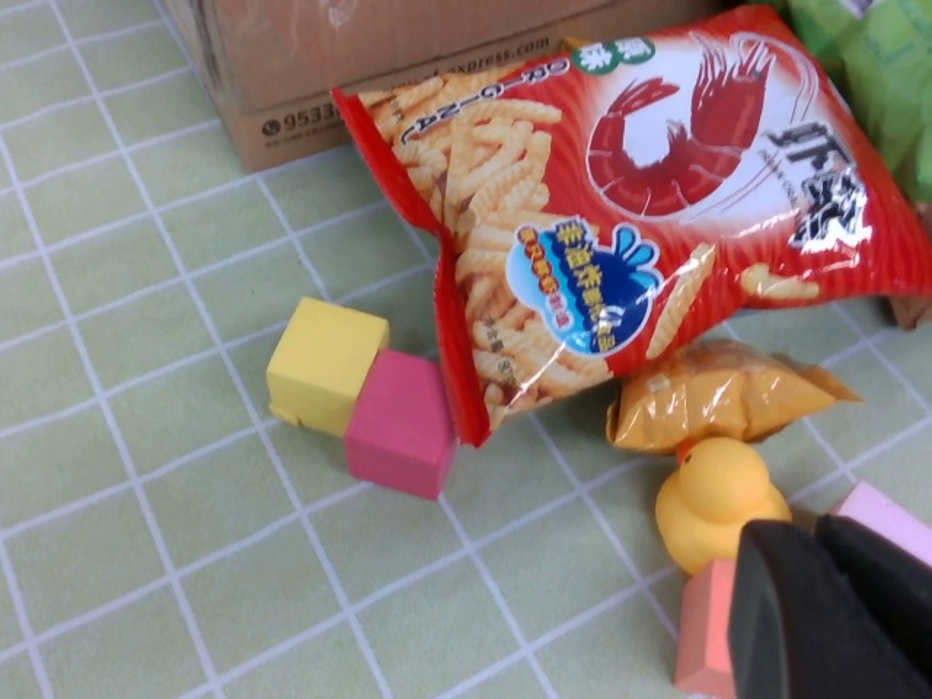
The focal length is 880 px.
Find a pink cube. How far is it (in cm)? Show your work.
Pixel: (401, 425)
Opposite edges: (386, 487), (425, 358)
Size in the image = √((425 − 386)² + (487 − 358)²) = 135 px
Actual size ≈ 5.1 cm
Depth = focal length × actual size ÷ size in the image = 880 × 5.1 ÷ 135 = 33.2 cm
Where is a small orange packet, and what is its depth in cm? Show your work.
Pixel: (721, 409)
Opposite edges: (610, 407), (834, 377)
Size in the image = √((834 − 610)² + (407 − 377)²) = 226 px
Actual size ≈ 8.4 cm
Depth = focal length × actual size ÷ size in the image = 880 × 8.4 ÷ 226 = 32.7 cm
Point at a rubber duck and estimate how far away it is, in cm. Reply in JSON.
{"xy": [721, 503], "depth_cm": 31.0}
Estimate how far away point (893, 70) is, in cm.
37.9
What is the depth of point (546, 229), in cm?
32.0
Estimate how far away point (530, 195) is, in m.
0.326
